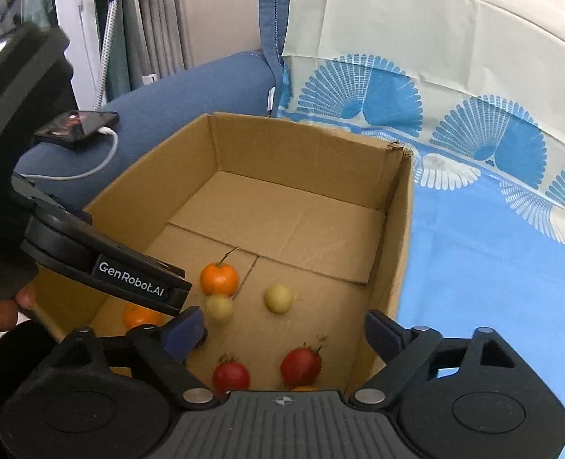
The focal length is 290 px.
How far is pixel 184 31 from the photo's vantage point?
0.823 metres

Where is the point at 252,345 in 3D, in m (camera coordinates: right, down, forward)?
(-0.028, 0.108, 0.255)

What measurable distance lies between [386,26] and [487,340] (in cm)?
60.3

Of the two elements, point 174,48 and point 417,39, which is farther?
point 174,48

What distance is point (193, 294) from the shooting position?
0.295 meters

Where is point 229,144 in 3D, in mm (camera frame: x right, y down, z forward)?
(-77, -125, 411)

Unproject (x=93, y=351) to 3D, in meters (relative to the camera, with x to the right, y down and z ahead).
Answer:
(-0.056, 0.035, 0.067)

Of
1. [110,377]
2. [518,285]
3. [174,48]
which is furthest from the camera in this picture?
[174,48]

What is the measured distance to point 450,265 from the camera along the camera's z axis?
0.343 metres

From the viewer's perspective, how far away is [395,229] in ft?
0.874

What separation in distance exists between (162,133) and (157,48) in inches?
25.59

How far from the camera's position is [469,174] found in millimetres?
475

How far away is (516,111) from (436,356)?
1.965 feet

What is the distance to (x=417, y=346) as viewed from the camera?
0.079 meters

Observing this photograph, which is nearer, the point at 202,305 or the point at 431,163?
the point at 202,305

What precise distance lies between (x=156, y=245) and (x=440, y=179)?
475 millimetres

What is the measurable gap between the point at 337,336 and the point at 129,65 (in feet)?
2.932

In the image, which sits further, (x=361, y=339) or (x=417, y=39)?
(x=417, y=39)

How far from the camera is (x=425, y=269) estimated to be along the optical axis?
34.2cm

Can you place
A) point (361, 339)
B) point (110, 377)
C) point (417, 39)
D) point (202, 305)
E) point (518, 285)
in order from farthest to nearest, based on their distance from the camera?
1. point (417, 39)
2. point (518, 285)
3. point (202, 305)
4. point (361, 339)
5. point (110, 377)

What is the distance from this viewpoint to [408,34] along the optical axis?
0.443m

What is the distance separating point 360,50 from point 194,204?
45.0 centimetres

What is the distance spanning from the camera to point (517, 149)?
43.9 centimetres
